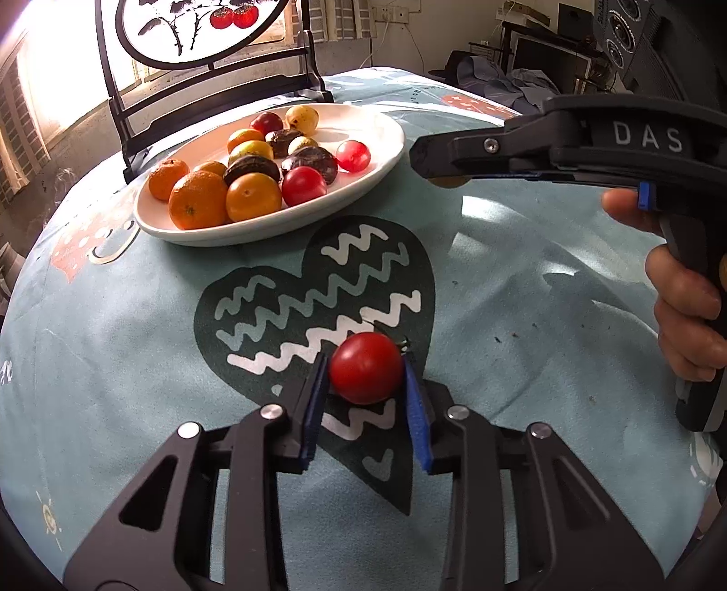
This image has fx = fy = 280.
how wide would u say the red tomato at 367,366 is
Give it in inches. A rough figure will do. 1 inch
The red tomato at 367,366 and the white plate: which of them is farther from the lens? the white plate
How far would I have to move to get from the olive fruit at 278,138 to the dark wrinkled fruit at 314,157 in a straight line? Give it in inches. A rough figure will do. 3 inches
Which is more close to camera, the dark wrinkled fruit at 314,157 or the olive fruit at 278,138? the dark wrinkled fruit
